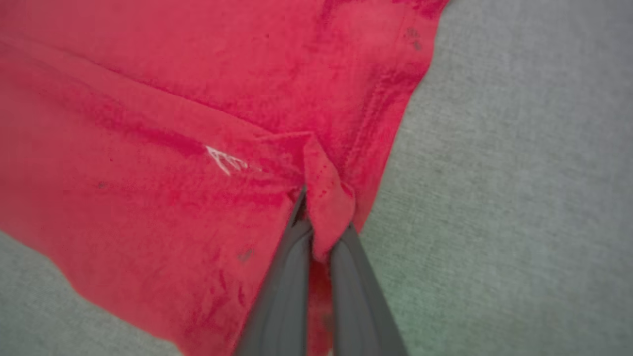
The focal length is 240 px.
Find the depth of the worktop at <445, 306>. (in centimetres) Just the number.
9.8
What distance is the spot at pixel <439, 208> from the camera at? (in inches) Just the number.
4.1
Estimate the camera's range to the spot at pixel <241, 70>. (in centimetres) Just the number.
11.5
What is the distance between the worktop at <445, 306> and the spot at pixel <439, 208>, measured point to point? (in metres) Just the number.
0.040
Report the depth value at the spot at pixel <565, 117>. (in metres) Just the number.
0.112
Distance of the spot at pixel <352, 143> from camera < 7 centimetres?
No.
